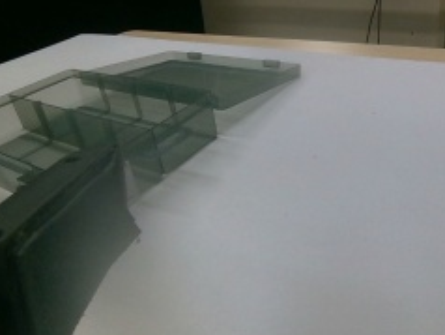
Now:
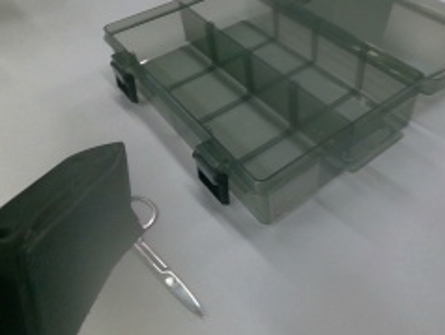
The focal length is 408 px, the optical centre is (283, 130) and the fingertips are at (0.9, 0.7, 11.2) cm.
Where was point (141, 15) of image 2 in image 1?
out of view
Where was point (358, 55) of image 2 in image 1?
[167, 98]
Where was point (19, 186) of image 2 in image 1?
out of view
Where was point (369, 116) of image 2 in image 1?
[165, 125]
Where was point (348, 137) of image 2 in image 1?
[149, 141]
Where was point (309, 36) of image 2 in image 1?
[131, 99]
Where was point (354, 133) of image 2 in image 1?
[155, 139]
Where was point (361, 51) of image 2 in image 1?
[168, 94]
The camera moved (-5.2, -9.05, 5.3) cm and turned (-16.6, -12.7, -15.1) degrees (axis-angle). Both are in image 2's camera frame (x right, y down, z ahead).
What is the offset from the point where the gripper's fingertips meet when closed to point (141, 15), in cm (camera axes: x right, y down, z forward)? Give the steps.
Same point in image 1: out of view, so can't triangulate
Estimated depth ≈ 31.4 cm
Right of the camera = (x - centre x) · depth / focal length = (141 - 283) · 31.4 / 408 = -10.9 cm
Down from the camera = (y - centre y) · depth / focal length = (15 - 130) · 31.4 / 408 = -8.9 cm
From the fingertips = (right, down, depth) - fingertips = (-10.9, -8.9, 31.4) - (0.9, 0.7, 11.2) = (-11.8, -9.6, 20.2) cm
Between the fingers? no
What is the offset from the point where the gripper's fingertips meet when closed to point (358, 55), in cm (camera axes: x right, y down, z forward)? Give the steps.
Same point in image 1: (167, 98)
Lens distortion: small
Without the rotation = (167, 98) rotated by (16.6, 12.7, 15.1) degrees = (284, -42)
Disparity in y = -42 - 55 = -97 px
Pixels from centre = -42 - 130 = -172 px
Depth = (focal length · move down - pixels from centre · move ahead) / disparity = (408 · (-9.05) - (-172) · 5.3) / (-97) = (-3692.4 - (-911.6)) / (-97) = -2780.8 / (-97) = 28.7 cm
Right of the camera = (x - centre x) · depth / focal length = (358 - 283) · 28.7 / 408 = 5.3 cm
Down from the camera = (y - centre y) · depth / focal length = (55 - 130) · 28.7 / 408 = -5.3 cm
From the fingertips = (right, down, depth) - fingertips = (5.3, -5.3, 28.7) - (0.9, 0.7, 11.2) = (4.4, -6.0, 17.5) cm
Between the fingers? no
